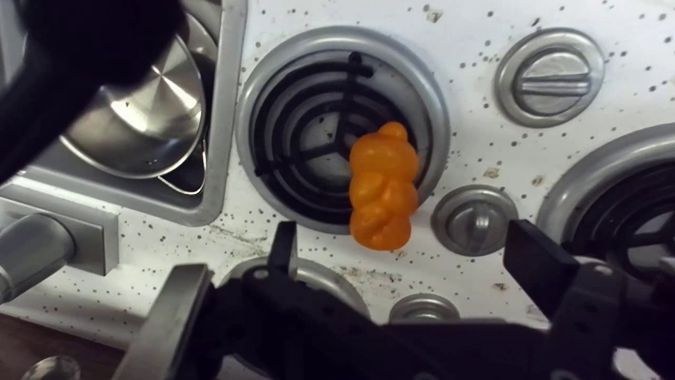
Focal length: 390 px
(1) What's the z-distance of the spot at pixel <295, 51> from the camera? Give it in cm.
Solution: Roughly 21.7 cm.
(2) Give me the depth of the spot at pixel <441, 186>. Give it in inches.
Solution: Roughly 9.9 in.
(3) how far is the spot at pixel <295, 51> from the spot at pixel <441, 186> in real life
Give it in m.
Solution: Roughly 0.123 m.
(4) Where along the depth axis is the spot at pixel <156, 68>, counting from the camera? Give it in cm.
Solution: Roughly 24.8 cm.
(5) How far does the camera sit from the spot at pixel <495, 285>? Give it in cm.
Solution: Roughly 28.2 cm.
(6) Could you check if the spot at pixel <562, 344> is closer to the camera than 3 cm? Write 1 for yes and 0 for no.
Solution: 0
